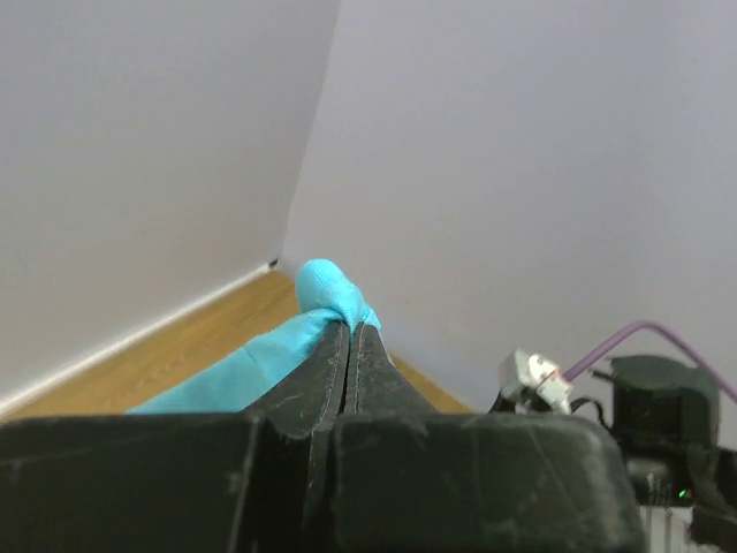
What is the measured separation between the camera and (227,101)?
554 mm

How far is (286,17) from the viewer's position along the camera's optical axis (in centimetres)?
55.6

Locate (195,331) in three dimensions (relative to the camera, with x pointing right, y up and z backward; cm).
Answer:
(-26.6, -7.3, -67.8)

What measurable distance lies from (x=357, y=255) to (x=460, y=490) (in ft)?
2.504

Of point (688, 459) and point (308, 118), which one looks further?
point (308, 118)

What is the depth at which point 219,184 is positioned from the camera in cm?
62.5

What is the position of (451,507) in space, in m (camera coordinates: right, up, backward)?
(0.005, -0.015, -0.030)

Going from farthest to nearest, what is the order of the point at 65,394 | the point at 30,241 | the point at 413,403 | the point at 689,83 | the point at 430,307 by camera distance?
1. the point at 430,307
2. the point at 65,394
3. the point at 689,83
4. the point at 30,241
5. the point at 413,403

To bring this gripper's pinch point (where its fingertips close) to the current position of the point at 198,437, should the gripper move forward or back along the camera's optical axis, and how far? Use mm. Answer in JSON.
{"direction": "back", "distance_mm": 117}

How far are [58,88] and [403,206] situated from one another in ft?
1.505

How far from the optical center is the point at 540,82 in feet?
1.807

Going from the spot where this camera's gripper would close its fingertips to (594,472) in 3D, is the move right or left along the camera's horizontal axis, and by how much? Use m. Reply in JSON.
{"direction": "right", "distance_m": 0.021}

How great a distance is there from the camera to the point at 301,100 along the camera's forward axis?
672mm

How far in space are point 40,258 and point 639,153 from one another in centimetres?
67.9

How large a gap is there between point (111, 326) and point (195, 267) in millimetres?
142

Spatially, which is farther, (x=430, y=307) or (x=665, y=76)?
(x=430, y=307)

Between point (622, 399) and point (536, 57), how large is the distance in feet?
1.351

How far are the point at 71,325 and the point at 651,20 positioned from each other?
29.55 inches

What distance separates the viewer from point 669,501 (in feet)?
1.145

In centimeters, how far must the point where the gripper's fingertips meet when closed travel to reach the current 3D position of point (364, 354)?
4.0

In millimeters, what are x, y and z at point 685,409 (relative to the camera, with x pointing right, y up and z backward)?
(230, -93, -326)

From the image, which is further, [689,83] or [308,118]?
[308,118]

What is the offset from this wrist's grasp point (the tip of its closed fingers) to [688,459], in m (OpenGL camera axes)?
(0.240, -0.114, -0.181)

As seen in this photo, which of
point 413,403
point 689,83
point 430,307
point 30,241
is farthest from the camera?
point 430,307

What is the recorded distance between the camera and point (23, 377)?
0.528m

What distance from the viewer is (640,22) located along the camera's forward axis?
0.485 metres

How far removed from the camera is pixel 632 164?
0.538 m
